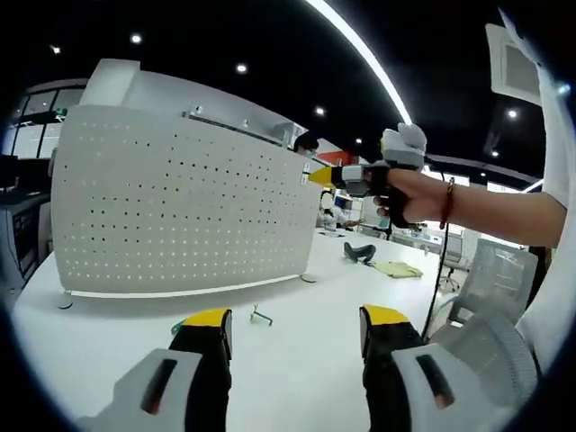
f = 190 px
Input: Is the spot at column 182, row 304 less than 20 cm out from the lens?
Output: no
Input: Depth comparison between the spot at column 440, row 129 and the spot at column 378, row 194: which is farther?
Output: the spot at column 440, row 129
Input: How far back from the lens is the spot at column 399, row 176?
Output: roughly 22 cm
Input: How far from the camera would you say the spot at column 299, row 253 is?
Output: roughly 59 cm
